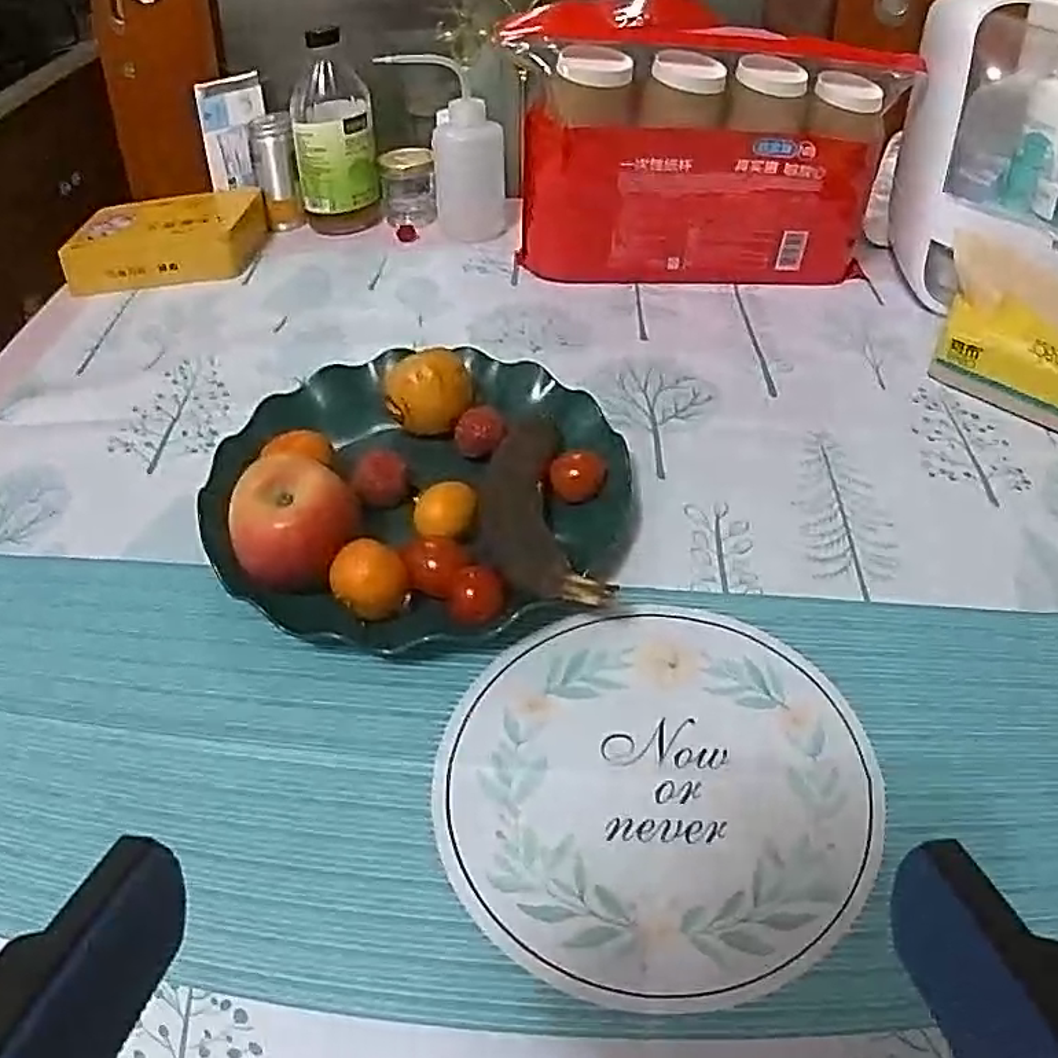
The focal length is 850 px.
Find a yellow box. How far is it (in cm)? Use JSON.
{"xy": [201, 237], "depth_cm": 64.4}
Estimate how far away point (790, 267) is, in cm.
64.4
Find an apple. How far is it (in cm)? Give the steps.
Pixel: (293, 510)
Opposite edges: (251, 576), (324, 465)
Span in the image = √((324 - 251)² + (576 - 465)²) = 133 px
Actual span ≈ 6.6 cm
Depth = focal length × actual span / span in the image = 850 × 6.6 / 133 = 42.2 cm
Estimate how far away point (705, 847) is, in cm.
35.0
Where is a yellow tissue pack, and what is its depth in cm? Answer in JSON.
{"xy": [1017, 348], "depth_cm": 52.3}
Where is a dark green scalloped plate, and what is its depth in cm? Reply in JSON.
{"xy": [338, 397], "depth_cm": 52.4}
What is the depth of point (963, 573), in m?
0.452
